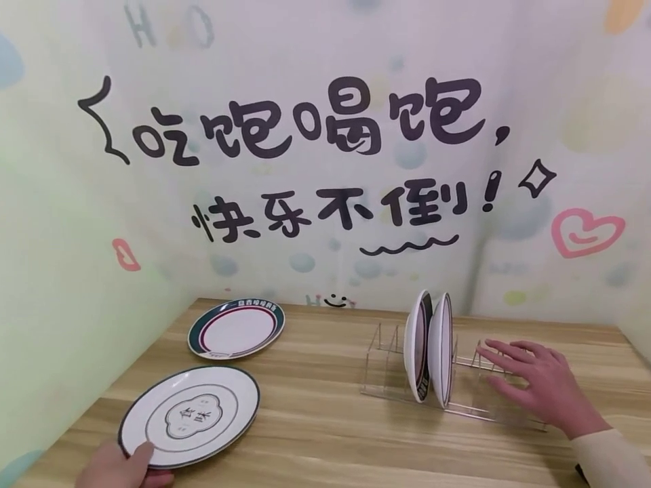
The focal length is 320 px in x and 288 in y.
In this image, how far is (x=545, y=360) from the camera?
0.46 metres

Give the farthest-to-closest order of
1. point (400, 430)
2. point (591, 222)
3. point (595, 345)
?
point (595, 345)
point (591, 222)
point (400, 430)

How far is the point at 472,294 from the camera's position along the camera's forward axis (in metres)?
0.70

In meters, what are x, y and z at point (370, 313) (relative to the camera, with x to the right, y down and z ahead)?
(0.108, 0.182, 0.760)

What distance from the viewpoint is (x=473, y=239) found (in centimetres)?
61.9

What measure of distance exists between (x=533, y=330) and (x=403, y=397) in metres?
0.35

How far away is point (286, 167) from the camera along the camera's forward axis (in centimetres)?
61.3

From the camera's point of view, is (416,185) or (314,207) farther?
(314,207)

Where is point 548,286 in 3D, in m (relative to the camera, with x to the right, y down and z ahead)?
(0.475, 0.101, 0.640)

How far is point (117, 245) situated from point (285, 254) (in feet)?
1.02

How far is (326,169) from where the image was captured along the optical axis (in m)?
0.60

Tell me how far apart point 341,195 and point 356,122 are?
147 mm

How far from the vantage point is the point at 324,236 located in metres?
0.69

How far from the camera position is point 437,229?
60.8 centimetres

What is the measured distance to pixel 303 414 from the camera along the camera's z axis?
0.54 m

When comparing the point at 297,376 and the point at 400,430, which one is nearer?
the point at 400,430

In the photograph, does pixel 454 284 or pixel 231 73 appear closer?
pixel 231 73

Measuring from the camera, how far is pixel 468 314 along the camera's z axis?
0.74 metres

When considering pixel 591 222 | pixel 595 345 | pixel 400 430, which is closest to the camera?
pixel 400 430

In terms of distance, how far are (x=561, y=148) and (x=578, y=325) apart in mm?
442

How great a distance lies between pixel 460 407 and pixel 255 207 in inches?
21.40

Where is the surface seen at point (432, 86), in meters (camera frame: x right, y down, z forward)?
(0.163, -0.266, 0.479)

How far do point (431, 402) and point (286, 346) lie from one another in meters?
0.30
